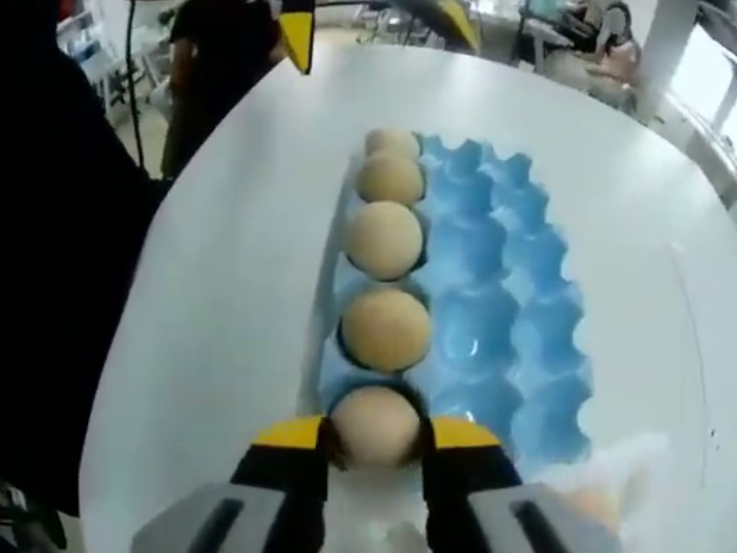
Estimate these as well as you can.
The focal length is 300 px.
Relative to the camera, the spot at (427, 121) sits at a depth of 11.4 inches.
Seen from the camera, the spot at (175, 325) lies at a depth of 6.6 inches.
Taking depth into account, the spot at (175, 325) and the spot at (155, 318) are 0.9 inches apart.
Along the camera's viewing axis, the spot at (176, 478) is 4.6 inches out.
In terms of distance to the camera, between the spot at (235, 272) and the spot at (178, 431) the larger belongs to the spot at (235, 272).
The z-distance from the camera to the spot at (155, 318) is 6.7 inches.
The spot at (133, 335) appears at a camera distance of 6.4 inches.
